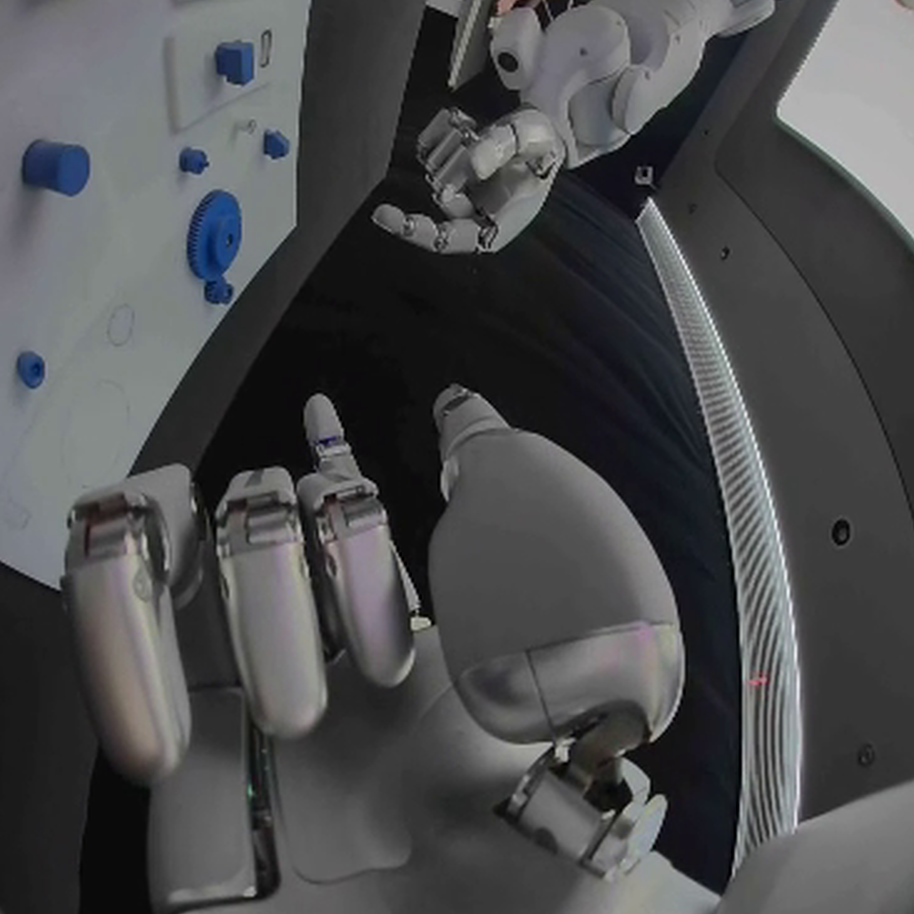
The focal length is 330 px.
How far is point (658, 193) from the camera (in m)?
2.384
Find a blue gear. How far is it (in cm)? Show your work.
Position in the image: (215, 235)
Edge pixels: (214, 193), (214, 280)
Size in the image = 280 - 193 = 87 px
True size ~ 5.8 cm
Distance from the camera = focal length * true size / size in the image = 330 * 5.8 / 87 = 22.0 cm
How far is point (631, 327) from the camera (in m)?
1.560
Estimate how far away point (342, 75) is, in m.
0.316
